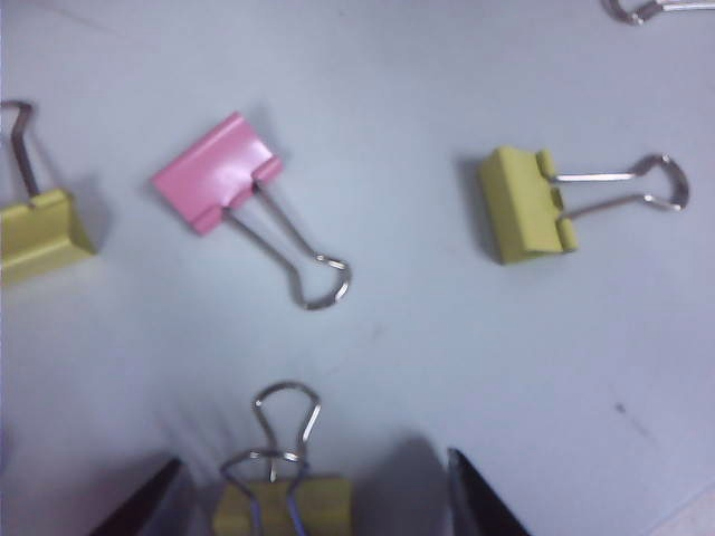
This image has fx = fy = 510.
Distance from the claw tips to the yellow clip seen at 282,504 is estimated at 10 mm.
